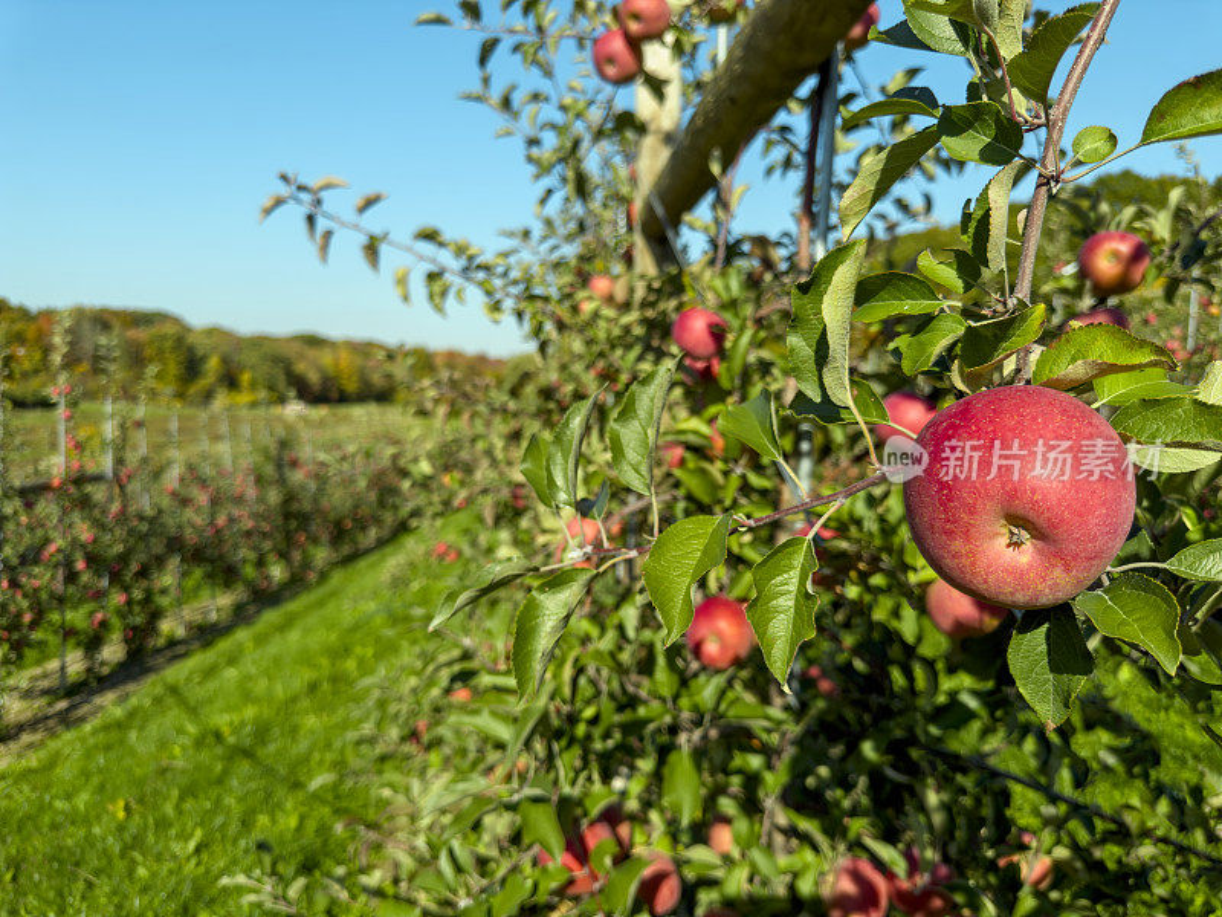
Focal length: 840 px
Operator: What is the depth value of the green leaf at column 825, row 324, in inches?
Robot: It's 12.6 in away.
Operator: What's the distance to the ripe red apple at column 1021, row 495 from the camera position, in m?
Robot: I'd estimate 0.302 m.
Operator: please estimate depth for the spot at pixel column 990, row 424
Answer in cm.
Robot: Depth: 29.6 cm.
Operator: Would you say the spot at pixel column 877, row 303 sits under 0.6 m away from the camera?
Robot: yes
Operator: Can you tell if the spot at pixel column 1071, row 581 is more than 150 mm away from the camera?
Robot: yes
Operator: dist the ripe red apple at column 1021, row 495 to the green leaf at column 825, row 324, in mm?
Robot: My estimate is 93 mm.
